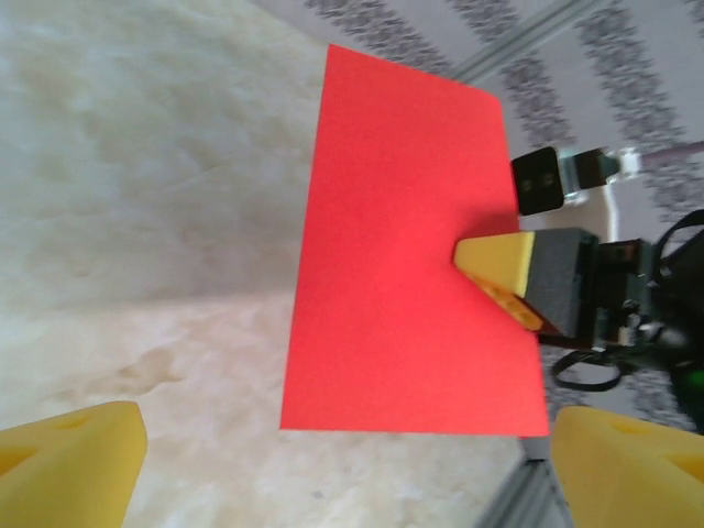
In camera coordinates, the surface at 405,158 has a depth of 0.217 m.
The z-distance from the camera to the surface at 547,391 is 0.777 m.
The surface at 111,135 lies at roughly 0.327 m from the camera.
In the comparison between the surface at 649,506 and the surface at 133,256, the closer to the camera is the surface at 649,506.
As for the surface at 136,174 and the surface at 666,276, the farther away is the surface at 136,174.
